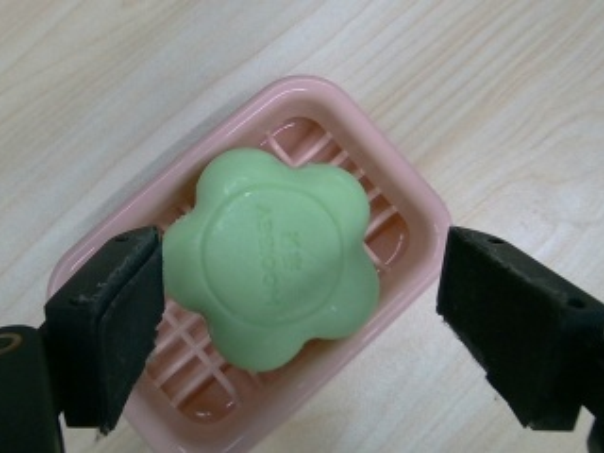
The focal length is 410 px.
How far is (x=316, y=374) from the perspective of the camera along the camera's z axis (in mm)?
129

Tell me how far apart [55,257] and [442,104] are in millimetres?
170

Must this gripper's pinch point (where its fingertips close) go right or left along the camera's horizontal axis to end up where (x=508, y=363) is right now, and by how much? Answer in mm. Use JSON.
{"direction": "right", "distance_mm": 39}

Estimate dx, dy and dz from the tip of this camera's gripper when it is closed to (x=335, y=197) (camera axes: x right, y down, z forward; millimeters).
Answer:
(10, -16, 4)

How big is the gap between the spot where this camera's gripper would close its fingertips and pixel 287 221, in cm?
1.0

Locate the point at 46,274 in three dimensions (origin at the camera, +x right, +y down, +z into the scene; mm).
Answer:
(-101, 19, 153)

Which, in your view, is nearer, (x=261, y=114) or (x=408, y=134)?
(x=261, y=114)

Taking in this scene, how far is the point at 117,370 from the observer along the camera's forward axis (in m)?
0.069

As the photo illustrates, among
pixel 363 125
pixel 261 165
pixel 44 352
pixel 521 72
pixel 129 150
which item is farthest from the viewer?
pixel 521 72

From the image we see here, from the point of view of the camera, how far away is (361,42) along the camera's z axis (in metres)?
0.175

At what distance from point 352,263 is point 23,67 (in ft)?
0.509

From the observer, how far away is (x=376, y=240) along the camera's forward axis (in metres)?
0.154

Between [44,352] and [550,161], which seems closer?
[44,352]

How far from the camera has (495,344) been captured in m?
0.083

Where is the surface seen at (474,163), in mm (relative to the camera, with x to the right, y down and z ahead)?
(71, -26, 177)

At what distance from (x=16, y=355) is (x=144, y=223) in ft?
0.264

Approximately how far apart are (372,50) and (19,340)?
0.165 m

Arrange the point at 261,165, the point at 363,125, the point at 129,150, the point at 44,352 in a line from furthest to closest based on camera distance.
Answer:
the point at 129,150, the point at 363,125, the point at 261,165, the point at 44,352

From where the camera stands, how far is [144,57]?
0.538 ft

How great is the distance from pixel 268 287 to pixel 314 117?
0.218 feet

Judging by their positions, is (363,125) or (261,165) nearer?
(261,165)

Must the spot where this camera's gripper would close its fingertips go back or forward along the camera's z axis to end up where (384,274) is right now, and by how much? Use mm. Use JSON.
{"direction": "forward", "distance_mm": 32}

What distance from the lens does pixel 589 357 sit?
0.229ft

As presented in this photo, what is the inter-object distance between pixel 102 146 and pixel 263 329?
105mm

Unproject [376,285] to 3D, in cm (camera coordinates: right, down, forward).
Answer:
(2.1, 1.7, 12.0)

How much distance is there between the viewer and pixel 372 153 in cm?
14.3

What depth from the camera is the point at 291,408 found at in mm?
129
